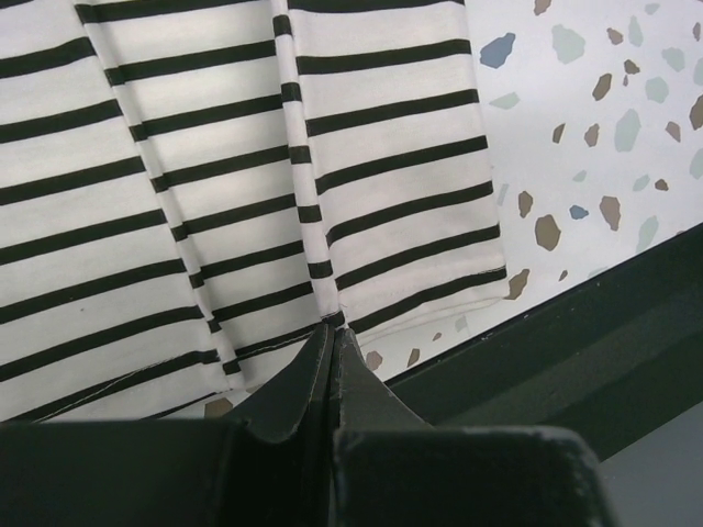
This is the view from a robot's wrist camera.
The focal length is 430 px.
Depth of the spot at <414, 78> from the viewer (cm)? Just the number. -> 17.3
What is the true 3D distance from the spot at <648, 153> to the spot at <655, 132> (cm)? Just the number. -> 1.1
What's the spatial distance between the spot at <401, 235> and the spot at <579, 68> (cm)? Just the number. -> 11.6
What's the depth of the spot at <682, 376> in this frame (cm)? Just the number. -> 25.8
